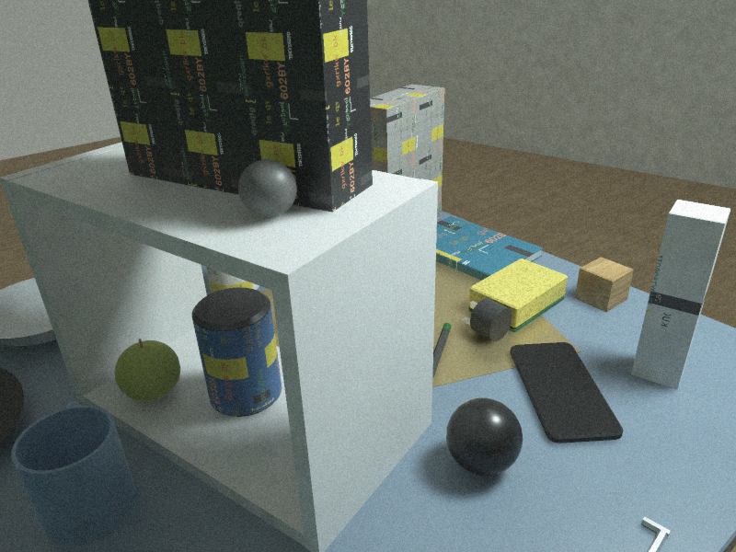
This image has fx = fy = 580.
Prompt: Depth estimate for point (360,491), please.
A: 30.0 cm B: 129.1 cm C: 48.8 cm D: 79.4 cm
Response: C

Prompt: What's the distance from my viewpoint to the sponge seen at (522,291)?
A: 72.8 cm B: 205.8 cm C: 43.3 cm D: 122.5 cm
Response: A

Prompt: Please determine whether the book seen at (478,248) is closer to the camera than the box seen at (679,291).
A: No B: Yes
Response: A

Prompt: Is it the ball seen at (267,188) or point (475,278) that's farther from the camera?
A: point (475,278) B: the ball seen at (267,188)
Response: A

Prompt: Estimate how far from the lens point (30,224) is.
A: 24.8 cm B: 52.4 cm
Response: B

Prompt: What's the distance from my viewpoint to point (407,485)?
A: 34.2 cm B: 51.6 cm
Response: B

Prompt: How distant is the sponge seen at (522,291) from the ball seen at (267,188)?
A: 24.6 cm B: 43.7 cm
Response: B

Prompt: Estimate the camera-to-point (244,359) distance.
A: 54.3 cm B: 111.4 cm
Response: A

